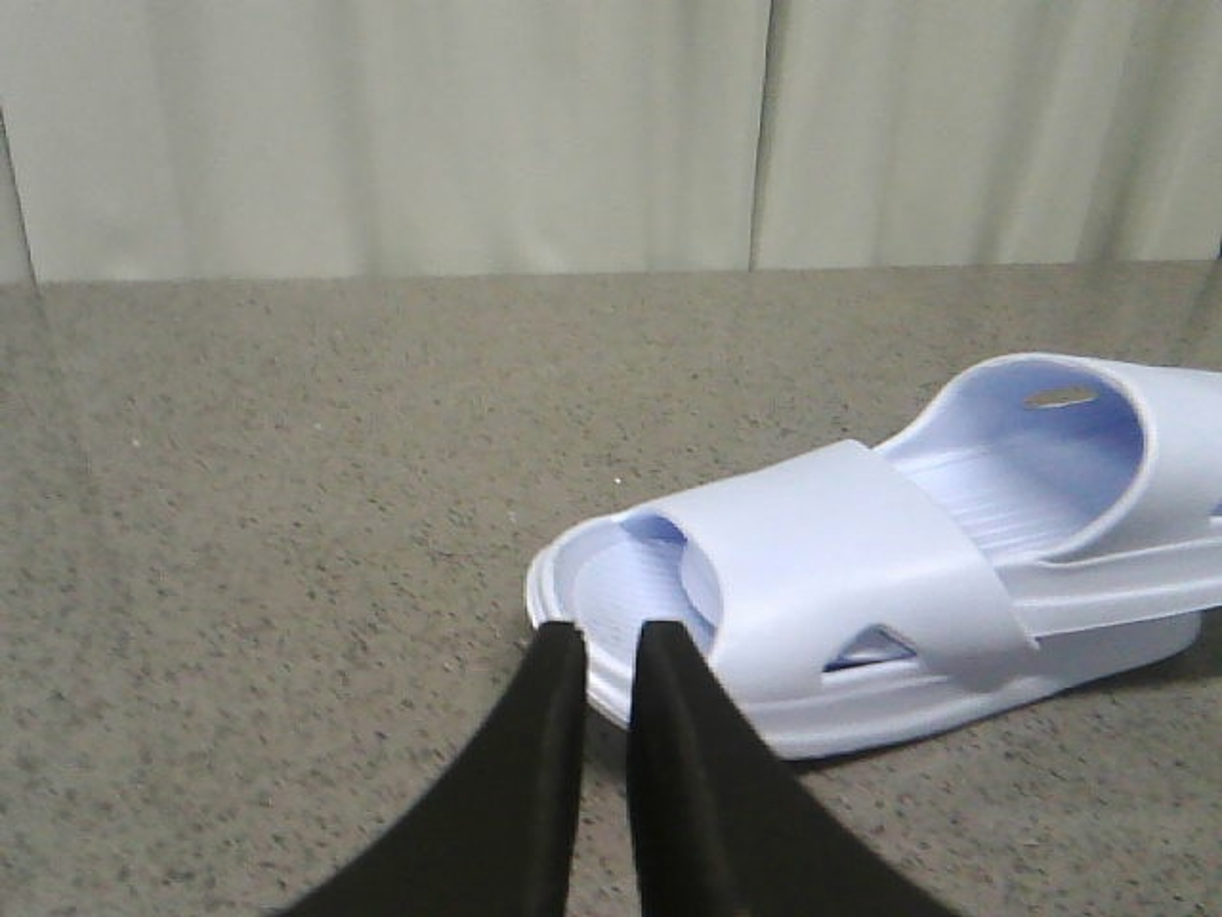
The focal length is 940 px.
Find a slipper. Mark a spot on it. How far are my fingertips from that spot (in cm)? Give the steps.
Where the fingertips would meet: at (609, 688), depth ~ 11.6 cm
Slipper: at (909, 587), depth ~ 26.0 cm
Ahead = object depth - fingertip depth = 26.0 - 11.6 = 14.4 cm
Right of the fingertips ~ 8.2 cm
Down from the fingertips ~ 1.3 cm
Straight-line distance = sqrt(ahead**2 + right**2 + down**2) = sqrt(14.4**2 + 8.2**2 + 1.3**2) = 16.6 cm
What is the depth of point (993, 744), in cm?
28.1
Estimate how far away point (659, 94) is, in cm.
56.5
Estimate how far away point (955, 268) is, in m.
0.675
